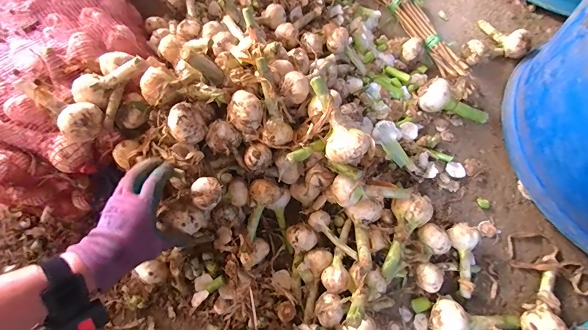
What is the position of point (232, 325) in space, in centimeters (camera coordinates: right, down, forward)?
(-9.7, 25.3, 48.9)

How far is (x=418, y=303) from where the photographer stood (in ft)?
1.654

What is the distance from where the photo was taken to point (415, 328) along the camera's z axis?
49.7cm

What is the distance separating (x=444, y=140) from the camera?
62.0 centimetres

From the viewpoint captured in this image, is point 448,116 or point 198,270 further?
point 448,116

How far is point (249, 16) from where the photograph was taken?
19.50 inches

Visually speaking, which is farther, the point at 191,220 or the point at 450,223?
the point at 450,223

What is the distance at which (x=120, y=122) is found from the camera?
46.2cm

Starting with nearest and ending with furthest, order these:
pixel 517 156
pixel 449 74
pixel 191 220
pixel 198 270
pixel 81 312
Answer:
pixel 81 312
pixel 191 220
pixel 198 270
pixel 517 156
pixel 449 74

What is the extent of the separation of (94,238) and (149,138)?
0.158m

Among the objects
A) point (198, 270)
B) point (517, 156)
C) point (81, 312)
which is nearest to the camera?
point (81, 312)

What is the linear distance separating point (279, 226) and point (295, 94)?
0.226 m

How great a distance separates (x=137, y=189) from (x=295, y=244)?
0.246 metres

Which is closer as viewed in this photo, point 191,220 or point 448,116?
point 191,220

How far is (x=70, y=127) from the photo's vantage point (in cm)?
40.8

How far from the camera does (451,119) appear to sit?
0.630 metres

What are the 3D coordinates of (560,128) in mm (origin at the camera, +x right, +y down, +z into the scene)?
(425, -58, 493)

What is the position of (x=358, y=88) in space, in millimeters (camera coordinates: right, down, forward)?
(129, -152, 615)

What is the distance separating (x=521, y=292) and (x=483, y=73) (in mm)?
445

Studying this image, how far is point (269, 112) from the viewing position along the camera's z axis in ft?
1.518

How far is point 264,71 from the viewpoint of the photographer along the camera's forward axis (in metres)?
0.442

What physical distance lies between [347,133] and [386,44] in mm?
355

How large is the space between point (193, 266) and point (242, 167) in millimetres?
182
